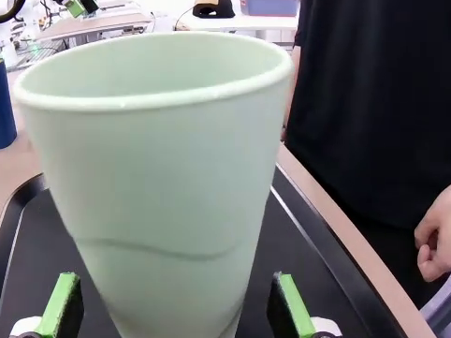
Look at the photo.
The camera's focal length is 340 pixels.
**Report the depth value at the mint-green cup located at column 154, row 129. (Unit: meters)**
Looking through the camera, the mint-green cup located at column 154, row 129 is about 0.073 m away.

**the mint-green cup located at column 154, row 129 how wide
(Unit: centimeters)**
A gripper closing on the mint-green cup located at column 154, row 129 needs an opening of about 7.1 cm.

